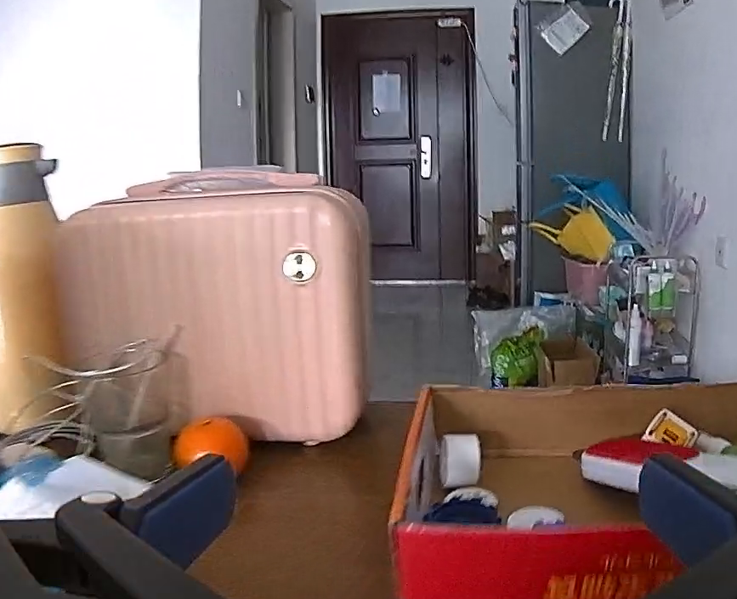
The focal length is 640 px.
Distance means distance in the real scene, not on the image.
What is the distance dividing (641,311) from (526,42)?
5.142 feet

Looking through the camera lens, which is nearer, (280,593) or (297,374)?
(280,593)

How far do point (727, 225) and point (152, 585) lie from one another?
2024mm

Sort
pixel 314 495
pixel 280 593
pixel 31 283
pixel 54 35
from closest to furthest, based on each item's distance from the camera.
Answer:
pixel 280 593 → pixel 314 495 → pixel 31 283 → pixel 54 35

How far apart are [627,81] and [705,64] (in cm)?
103.3

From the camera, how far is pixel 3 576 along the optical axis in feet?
0.218

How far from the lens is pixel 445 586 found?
343 mm

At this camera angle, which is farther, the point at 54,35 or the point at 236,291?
the point at 54,35

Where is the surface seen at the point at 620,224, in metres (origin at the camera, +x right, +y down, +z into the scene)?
(0.994, -0.301, 2.377)

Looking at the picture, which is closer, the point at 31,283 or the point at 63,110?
the point at 31,283

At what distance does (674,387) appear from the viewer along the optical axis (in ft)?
1.697

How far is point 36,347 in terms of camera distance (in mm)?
616

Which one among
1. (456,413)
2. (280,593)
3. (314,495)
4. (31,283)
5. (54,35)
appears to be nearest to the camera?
(280,593)

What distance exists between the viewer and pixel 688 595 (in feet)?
0.207

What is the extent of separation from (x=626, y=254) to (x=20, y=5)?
3.164 metres

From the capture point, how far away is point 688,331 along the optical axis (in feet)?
6.619

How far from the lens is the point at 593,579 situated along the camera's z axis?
0.327 meters

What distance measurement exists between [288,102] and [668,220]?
2.680 metres

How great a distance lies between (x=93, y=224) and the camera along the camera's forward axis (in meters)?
0.557

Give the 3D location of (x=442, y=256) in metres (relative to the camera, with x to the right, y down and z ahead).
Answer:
(0.573, -0.338, 4.931)

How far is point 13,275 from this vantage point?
1.963 ft

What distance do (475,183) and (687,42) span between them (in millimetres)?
2818

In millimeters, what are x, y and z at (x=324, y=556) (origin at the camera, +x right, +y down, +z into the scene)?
(-34, 181, 426)
